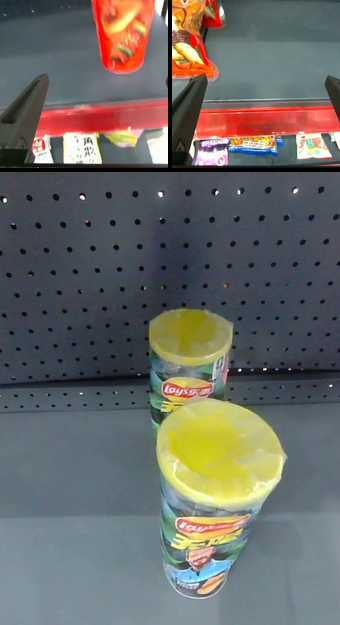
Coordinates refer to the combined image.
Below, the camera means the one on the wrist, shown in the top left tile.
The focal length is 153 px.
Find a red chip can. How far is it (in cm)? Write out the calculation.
Pixel: (123, 32)
Edge pixels: (98, 36), (148, 36)
Apparent size = 148 - 98 = 50 px
Actual size ~ 6.3 cm
Depth = focal length * actual size / apparent size = 153 * 6.3 / 50 = 19.3 cm
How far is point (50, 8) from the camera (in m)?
0.402
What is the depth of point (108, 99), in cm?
20.3
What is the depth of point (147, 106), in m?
0.197
